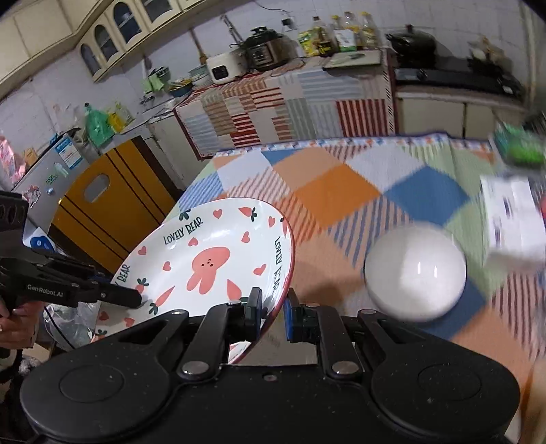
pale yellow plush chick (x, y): Pale yellow plush chick not found
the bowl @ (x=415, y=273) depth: 0.9 feet
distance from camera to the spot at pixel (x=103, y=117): 6.0 feet
